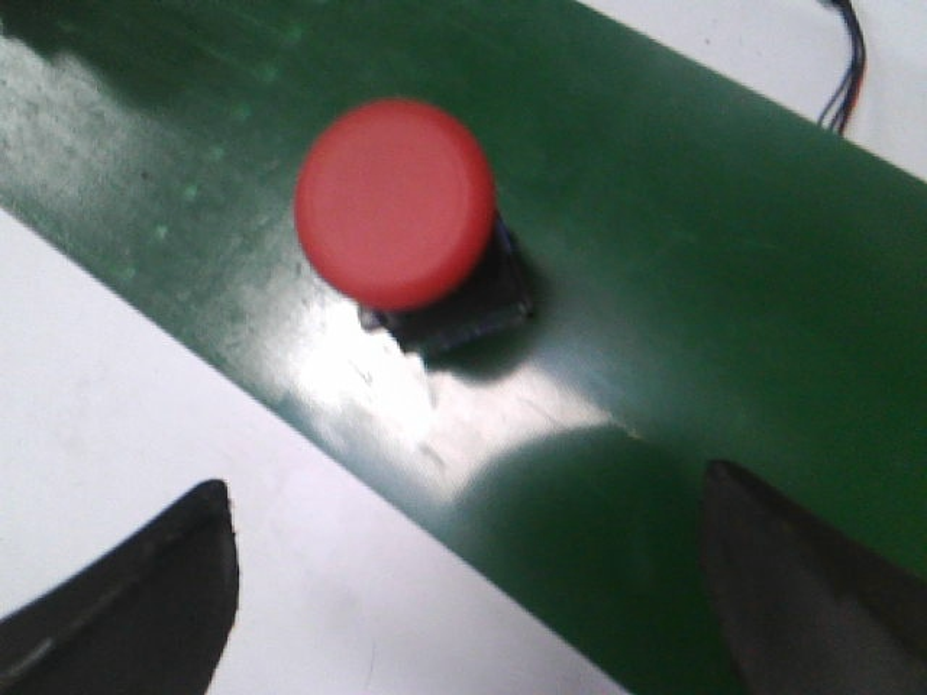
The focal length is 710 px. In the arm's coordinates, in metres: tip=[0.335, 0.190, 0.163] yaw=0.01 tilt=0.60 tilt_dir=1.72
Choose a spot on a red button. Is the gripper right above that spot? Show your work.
Red button: at (394, 203)
Where the gripper would land: (504, 517)
Error right in the picture ≈ -0.010 m
Error up in the picture ≈ 0.052 m
Picture right, in the arm's axes = (cos(yaw), sin(yaw)) = (cos(0.01), sin(0.01)) = (1.000, 0.010)
Picture up, in the arm's axes = (-sin(yaw), cos(yaw)) = (-0.010, 1.000)
Move = error right × picture right + error up × picture up = -0.010 × (1.000, 0.010) + 0.052 × (-0.010, 1.000) = (-0.011, 0.052) m
Target = tip + move = (0.335, 0.190) + (-0.011, 0.052) = (0.324, 0.242) m
Distance to move = √((-0.011)² + 0.052²) = 0.053 m
Lined up (within 0.02 m)? 0.053 ≥ 0.02, so no
